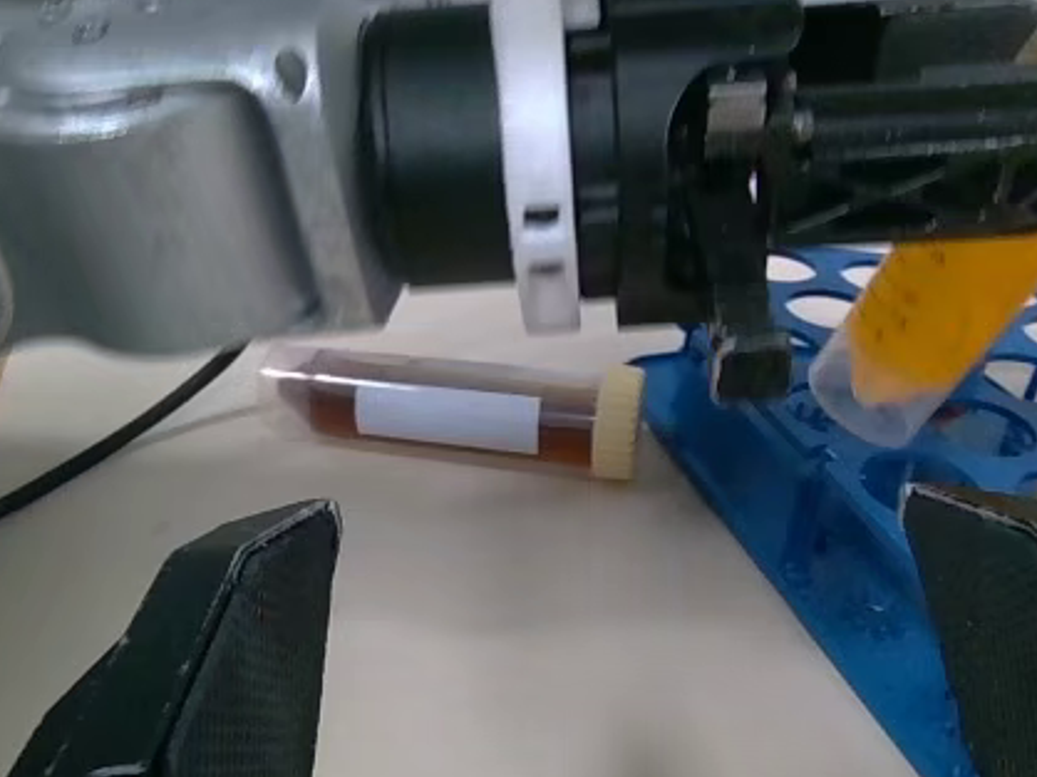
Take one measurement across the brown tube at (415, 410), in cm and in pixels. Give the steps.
Actual span ≈ 10.0 cm
Edges: (292, 403), (636, 424)
Span in pixels = sqrt((636 - 292)^2 + (424 - 403)^2) = 345 px
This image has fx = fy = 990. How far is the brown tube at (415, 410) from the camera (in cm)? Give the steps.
Distance from the camera = focal length * actual span / span in pixels = 990 * 10.0 / 345 = 28.7 cm
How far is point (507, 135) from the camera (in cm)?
15.2
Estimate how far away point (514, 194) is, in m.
0.155
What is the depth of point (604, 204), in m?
0.157
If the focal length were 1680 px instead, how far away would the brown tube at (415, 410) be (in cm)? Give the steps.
Distance from the camera = focal length * actual span / span in pixels = 1680 * 10.0 / 345 = 48.7 cm
